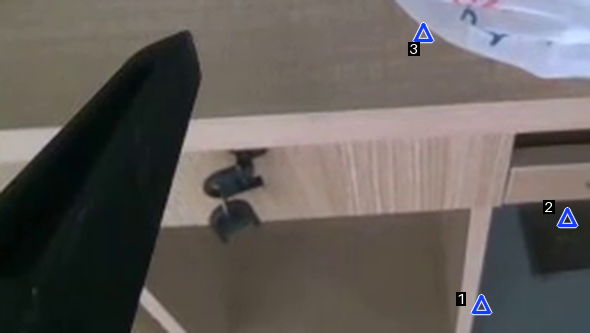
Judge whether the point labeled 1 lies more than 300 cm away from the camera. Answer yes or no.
No
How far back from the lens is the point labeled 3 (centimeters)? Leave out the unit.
37.8
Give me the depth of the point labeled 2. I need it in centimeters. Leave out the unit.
106.8
